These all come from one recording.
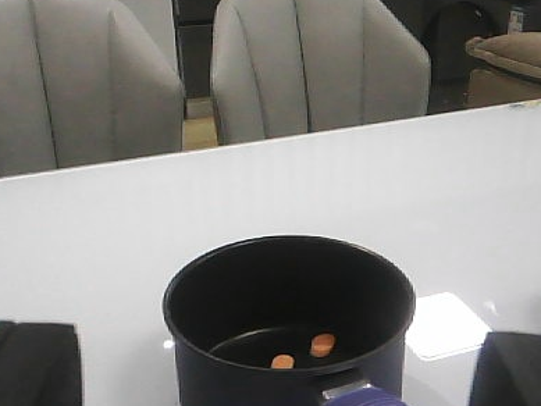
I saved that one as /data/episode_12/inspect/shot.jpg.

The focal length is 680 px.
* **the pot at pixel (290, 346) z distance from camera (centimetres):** 54.2
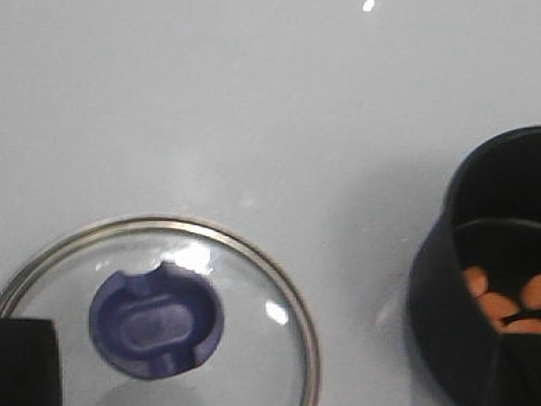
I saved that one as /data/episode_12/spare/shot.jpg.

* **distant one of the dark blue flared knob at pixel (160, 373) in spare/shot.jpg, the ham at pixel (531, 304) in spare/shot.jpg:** ham
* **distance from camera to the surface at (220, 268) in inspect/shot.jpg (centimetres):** 52.0
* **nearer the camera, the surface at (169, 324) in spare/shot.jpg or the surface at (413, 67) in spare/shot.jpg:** surface at (169, 324) in spare/shot.jpg
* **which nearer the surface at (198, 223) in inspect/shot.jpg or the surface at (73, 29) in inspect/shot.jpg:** surface at (198, 223) in inspect/shot.jpg
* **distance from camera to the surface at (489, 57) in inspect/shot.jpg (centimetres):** 189.2
